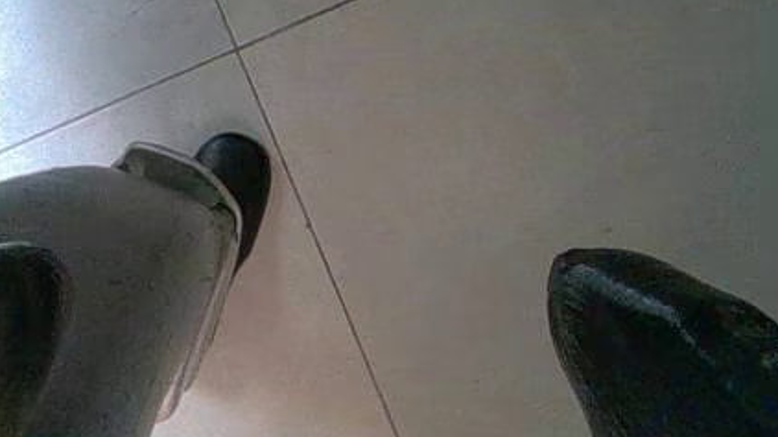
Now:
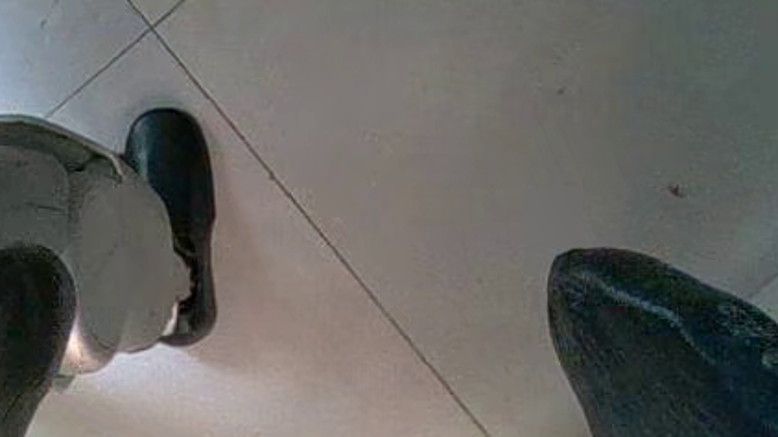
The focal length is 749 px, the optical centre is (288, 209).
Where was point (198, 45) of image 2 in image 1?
[276, 79]
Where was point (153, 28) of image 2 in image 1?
[238, 50]
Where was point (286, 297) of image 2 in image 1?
[286, 344]
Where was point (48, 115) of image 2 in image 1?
[111, 102]
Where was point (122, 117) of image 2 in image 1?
[187, 126]
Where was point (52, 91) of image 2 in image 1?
[125, 79]
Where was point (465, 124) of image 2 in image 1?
[507, 232]
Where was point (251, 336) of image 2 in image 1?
[241, 371]
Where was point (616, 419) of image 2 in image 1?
on the gripper
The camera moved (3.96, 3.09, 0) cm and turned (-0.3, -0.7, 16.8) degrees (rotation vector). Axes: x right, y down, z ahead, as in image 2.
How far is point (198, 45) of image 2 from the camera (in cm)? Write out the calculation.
Same point in image 1: (276, 79)
Lens distortion: small
Corrected for the turn = (276, 79) rotated by (0.3, 0.7, -16.8) degrees = (247, 83)
Shift in x = 247 - 198 = 49 px
Pixels from centre = 247 - 288 = -41 px
Depth = (focal length × move right - pixels from centre × move ahead) / shift = (749 × 3.96 - (-41) × 0) / 49 = (2966.04 - 0) / 49 = 2966.04 / 49 = 60.5 cm
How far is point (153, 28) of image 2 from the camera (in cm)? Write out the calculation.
Same point in image 1: (238, 50)
Lens distortion: small
Corrected for the turn = (238, 50) rotated by (0.3, 0.7, -16.8) degrees = (203, 66)
Shift in x = 203 - 153 = 50 px
Pixels from centre = 203 - 288 = -85 px
Depth = (focal length × move right - pixels from centre × move ahead) / shift = (749 × 3.96 - (-85) × 0) / 50 = (2966.04 - 0) / 50 = 2966.04 / 50 = 59.3 cm
